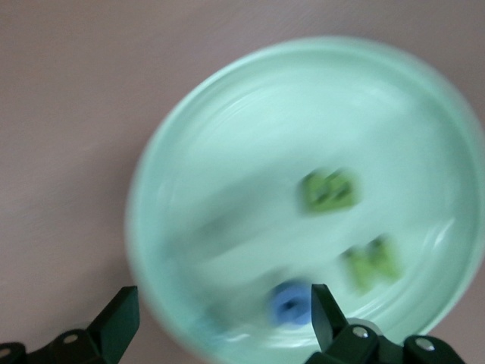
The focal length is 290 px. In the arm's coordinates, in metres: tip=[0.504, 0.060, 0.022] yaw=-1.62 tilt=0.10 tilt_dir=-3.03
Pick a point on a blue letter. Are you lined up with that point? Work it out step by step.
Blue letter: pixel (292, 303)
Where the gripper would land: (226, 269)
Error right in the picture: about 0.042 m
Error up in the picture: about -0.025 m
Picture right, in the arm's axes = (cos(yaw), sin(yaw)) = (cos(-1.62), sin(-1.62)) = (-0.049, -0.999)
Picture up, in the arm's axes = (-sin(yaw), cos(yaw)) = (0.999, -0.049)
Move = error right * picture right + error up * picture up = 0.042 * (-0.049, -0.999) + (-0.025) * (0.999, -0.049) = (-0.027, -0.041) m
New position = tip + move = (0.504, 0.060) + (-0.027, -0.041) = (0.477, 0.019) m
Length of the move = sqrt((-0.027)^2 + (-0.041)^2) = 0.049 m
Lined up (within 0.02 m)? 0.049 >= 0.02, so no
